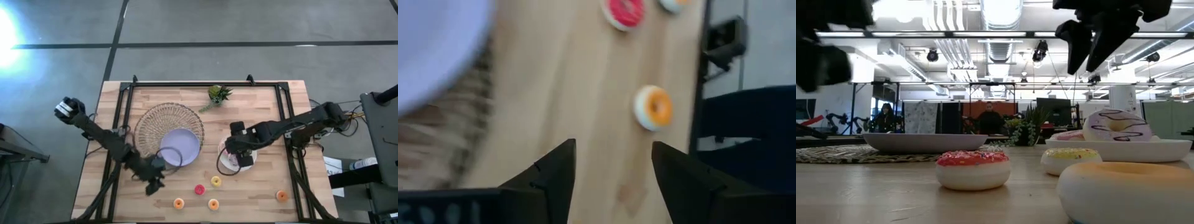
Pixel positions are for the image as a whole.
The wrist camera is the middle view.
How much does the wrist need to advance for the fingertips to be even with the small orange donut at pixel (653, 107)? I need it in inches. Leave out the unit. 4.3
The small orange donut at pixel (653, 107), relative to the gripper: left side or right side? right
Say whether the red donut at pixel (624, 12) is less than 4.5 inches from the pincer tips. no
